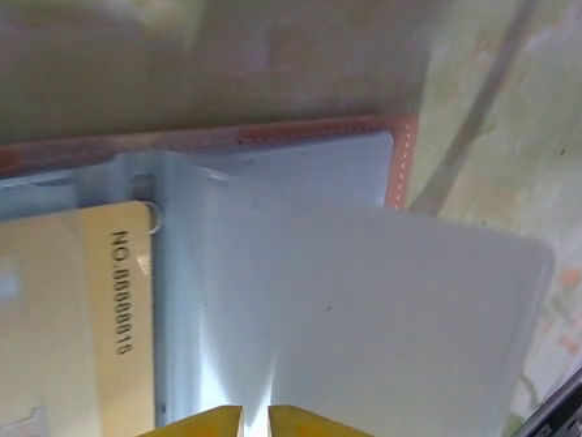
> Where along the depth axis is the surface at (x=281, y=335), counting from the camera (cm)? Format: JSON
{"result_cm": 9.5}
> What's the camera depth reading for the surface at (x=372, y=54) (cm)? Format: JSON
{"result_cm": 13.0}
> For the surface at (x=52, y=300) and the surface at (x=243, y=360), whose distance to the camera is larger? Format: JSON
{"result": "surface at (x=243, y=360)"}
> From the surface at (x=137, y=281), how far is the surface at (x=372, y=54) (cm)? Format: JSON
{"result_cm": 8.1}
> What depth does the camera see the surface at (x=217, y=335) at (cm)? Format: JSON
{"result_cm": 10.2}
